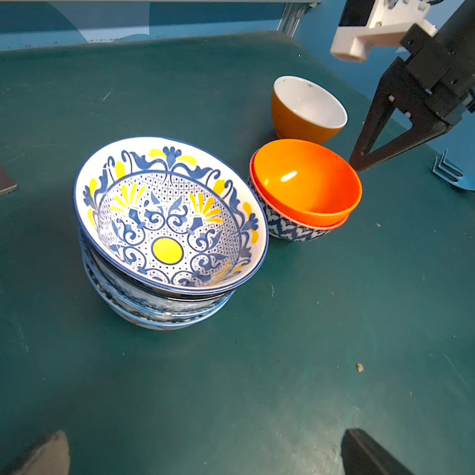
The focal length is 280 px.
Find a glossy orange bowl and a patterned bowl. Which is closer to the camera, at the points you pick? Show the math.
Glossy orange bowl: pixel (305, 180), depth ≈ 31.8 cm
Patterned bowl: pixel (170, 215), depth ≈ 21.9 cm
Compare the depths: 21.9 < 31.8
Answer: patterned bowl
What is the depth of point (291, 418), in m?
0.226
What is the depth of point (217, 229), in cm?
21.6
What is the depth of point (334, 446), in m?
0.224
